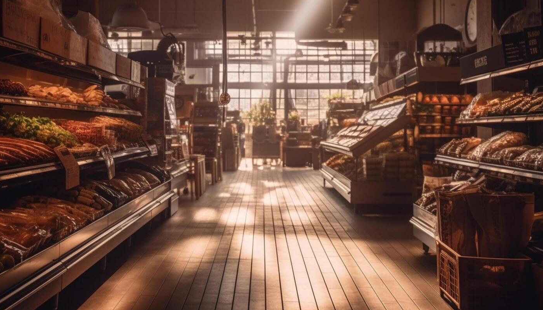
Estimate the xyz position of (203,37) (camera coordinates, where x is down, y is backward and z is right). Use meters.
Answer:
(-3.28, -14.60, -1.91)

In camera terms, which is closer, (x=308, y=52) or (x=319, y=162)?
(x=319, y=162)

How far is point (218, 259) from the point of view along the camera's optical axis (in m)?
4.51

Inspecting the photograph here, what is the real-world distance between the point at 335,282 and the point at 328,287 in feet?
0.51

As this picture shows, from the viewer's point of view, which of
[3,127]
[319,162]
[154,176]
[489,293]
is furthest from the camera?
[319,162]

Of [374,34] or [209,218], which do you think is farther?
[374,34]

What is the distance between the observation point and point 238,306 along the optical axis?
3262 mm

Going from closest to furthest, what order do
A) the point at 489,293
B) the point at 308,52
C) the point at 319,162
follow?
the point at 489,293 → the point at 319,162 → the point at 308,52

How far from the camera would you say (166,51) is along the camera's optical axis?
26.3ft

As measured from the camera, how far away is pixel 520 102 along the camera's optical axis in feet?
12.7

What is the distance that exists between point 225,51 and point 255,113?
12.4 meters

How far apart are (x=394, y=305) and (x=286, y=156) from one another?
523 inches

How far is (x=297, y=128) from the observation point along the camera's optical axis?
18.8 m

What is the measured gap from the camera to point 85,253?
3526 millimetres

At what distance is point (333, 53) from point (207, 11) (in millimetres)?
7874

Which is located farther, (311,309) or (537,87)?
(537,87)

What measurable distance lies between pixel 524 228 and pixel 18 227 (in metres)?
2.93

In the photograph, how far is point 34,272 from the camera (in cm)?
277

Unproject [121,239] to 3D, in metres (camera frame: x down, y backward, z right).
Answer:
(0.72, -4.42, -1.27)

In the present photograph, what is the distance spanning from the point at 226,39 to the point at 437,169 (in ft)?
10.8

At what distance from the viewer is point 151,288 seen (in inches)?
143

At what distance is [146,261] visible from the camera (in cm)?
440

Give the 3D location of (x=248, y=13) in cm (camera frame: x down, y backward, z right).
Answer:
(-439, -1624, -72)
